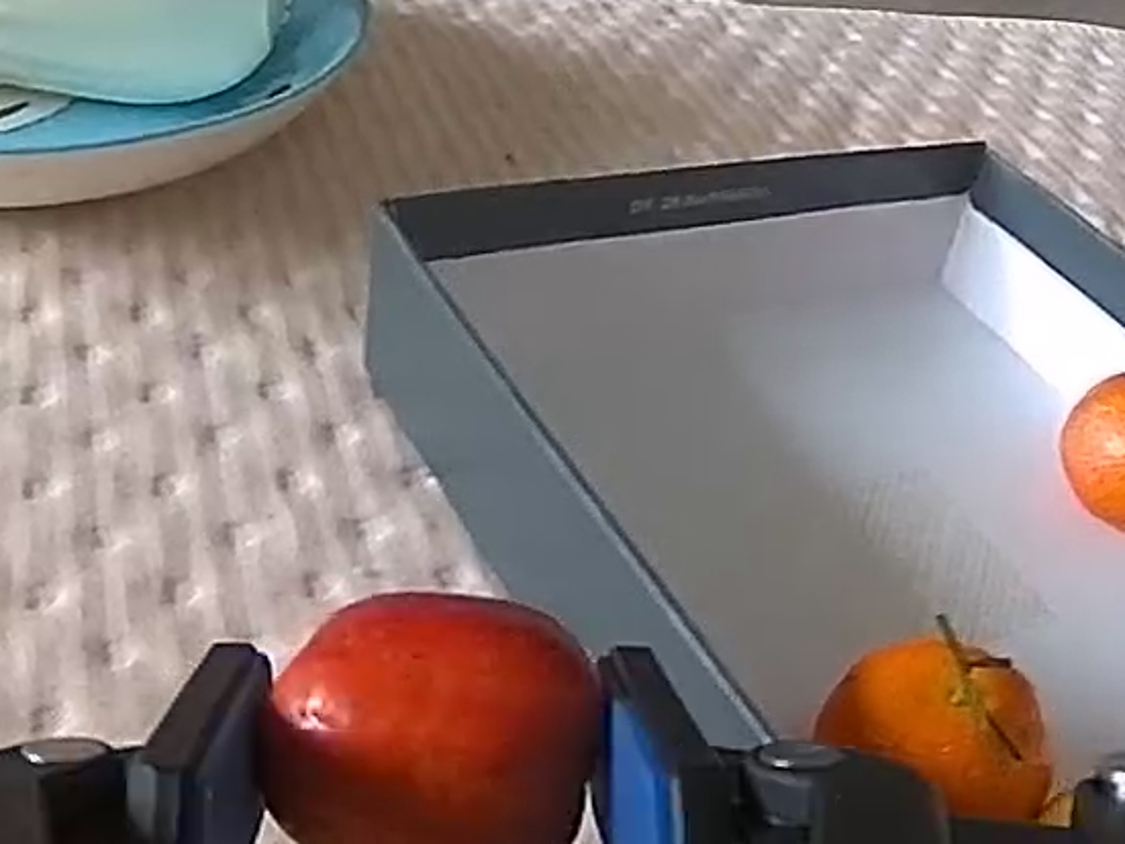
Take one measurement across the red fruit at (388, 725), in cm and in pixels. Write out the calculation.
Actual size ≈ 3.0 cm
Edges: (271, 693), (588, 780)
Size in the image = √((588 - 271)² + (780 - 693)²) = 329 px
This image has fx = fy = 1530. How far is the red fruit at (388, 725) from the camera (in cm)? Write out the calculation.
Depth = focal length × actual size / size in the image = 1530 × 3.0 / 329 = 14.0 cm
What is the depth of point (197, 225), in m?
0.381
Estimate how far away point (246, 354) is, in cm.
34.1
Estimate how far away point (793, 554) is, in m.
0.300
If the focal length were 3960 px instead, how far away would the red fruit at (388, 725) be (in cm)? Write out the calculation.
Depth = focal length × actual size / size in the image = 3960 × 3.0 / 329 = 36.1 cm
